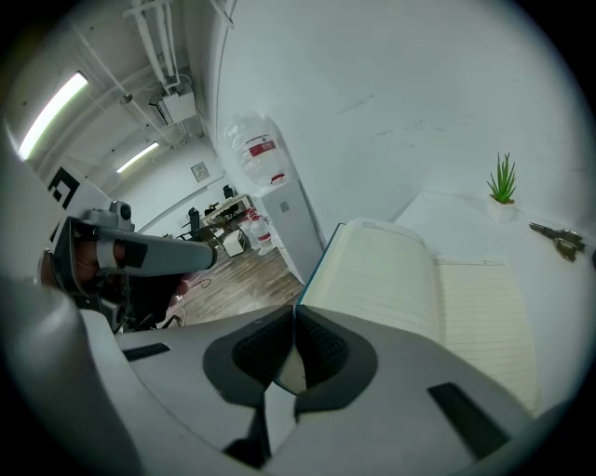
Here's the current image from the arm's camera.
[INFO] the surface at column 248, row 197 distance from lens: 285 centimetres
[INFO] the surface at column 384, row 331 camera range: 6 centimetres
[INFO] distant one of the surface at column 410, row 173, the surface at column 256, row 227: the surface at column 256, row 227
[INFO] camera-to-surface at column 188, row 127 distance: 272 centimetres
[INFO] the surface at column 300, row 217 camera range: 95 centimetres
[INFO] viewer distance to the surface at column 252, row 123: 69 centimetres
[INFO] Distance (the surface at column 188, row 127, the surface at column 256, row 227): 389 centimetres
